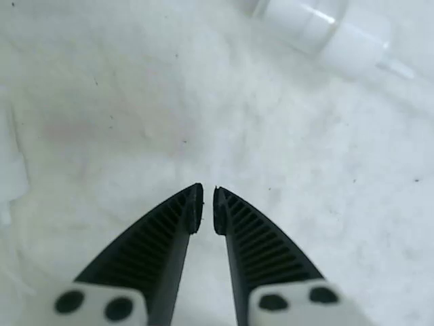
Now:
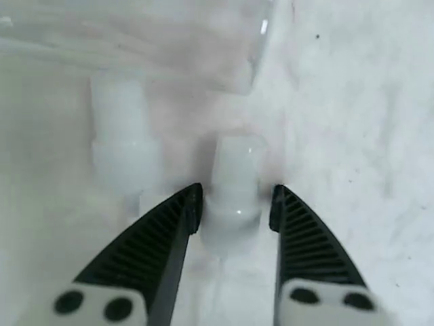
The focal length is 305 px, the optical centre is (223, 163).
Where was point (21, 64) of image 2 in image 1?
out of view
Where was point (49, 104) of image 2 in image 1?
out of view
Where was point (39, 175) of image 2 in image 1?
out of view
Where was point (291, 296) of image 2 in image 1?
on the gripper
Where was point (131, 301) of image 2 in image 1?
on the gripper
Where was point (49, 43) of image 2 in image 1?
out of view
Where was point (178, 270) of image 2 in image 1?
on the gripper
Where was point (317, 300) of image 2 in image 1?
on the gripper
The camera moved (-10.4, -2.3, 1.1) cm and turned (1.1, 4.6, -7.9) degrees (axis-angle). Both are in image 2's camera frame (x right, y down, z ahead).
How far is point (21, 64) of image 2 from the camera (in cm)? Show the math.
Match in image 1: out of view, so can't triangulate
Depth by eye: about 10.6 cm
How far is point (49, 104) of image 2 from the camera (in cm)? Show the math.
Match in image 1: out of view, so can't triangulate
Depth by eye: about 11.2 cm
